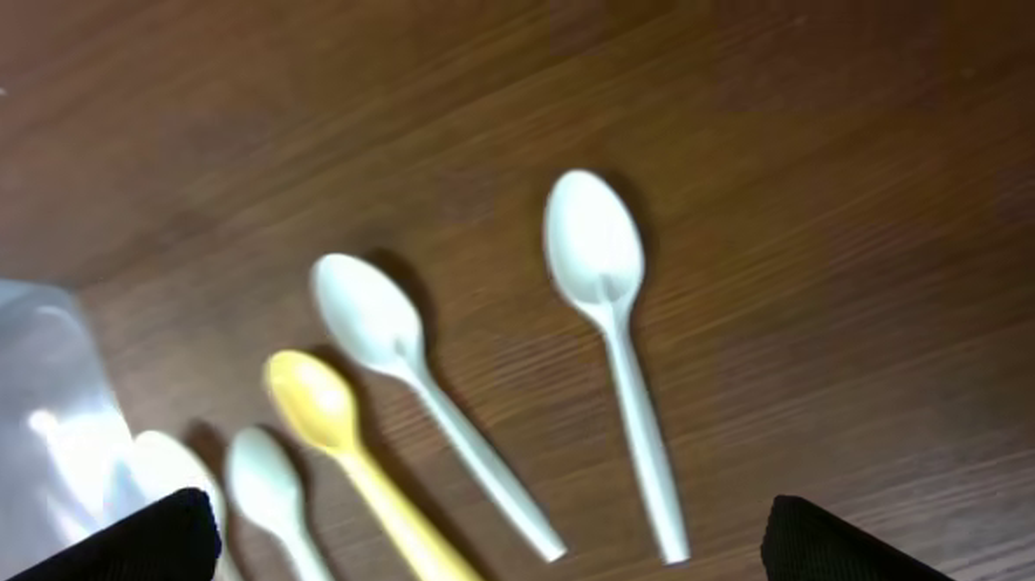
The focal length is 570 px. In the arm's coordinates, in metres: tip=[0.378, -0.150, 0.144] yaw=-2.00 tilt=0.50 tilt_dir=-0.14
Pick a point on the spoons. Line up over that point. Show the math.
Spoons: at (596, 262)
Going straight down, the gripper lands at: (545, 408)
Offset right in the picture ~ 0.022 m
Offset up in the picture ~ 0.063 m
Picture right, in the arm's axes = (cos(yaw), sin(yaw)) = (cos(-2.00), sin(-2.00)) = (-0.416, -0.909)
Picture up, in the arm's axes = (-sin(yaw), cos(yaw)) = (0.909, -0.416)
Move = offset right * picture right + offset up * picture up = 0.022 * (-0.416, -0.909) + 0.063 * (0.909, -0.416) = (0.048, -0.046) m
Target = tip + move = (0.378, -0.150) + (0.048, -0.046) = (0.426, -0.196) m
Distance to move = sqrt(0.048**2 + (-0.046)**2) = 0.066 m
Lined up to begin with (within 0.02 m)? 0.066 >= 0.02, so no
